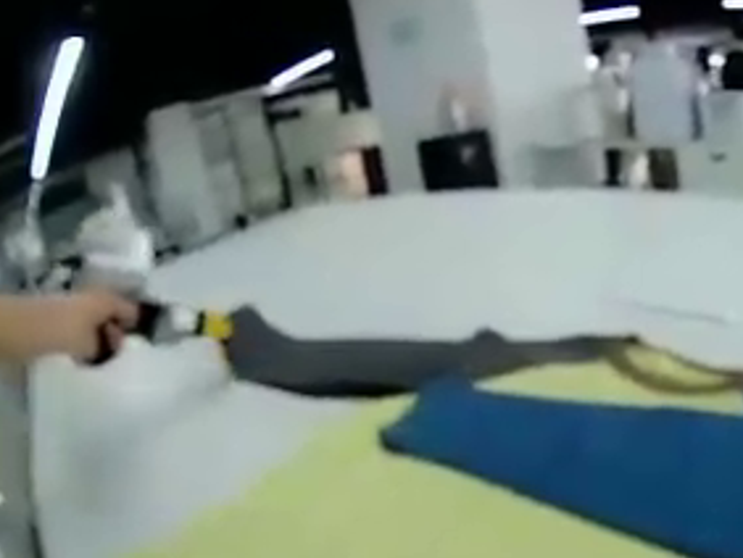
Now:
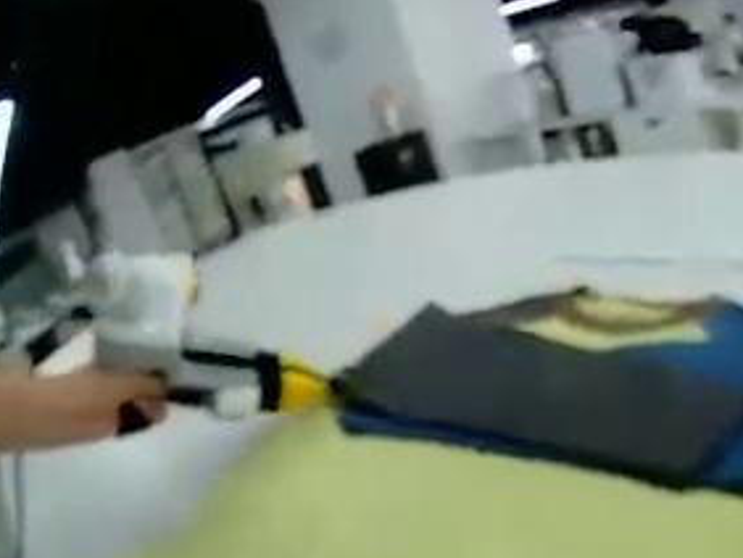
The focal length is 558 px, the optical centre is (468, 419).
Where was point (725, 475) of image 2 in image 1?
out of view
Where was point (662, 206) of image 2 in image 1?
[721, 260]
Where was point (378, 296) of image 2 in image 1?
[428, 306]
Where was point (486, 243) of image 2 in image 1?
[542, 269]
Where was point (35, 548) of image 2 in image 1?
[53, 506]
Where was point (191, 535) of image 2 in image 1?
[217, 526]
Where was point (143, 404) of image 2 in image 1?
moved
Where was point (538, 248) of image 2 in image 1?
[594, 284]
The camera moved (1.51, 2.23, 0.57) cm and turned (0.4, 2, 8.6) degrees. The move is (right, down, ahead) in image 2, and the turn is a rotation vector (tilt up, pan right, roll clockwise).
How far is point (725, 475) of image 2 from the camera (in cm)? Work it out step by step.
Same point in image 1: out of view, so can't triangulate
Estimated depth ~ 22.4 cm
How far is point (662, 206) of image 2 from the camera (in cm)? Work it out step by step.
Same point in image 1: (721, 260)
Lens distortion: too large to triangulate
Estimated depth ~ 49.7 cm
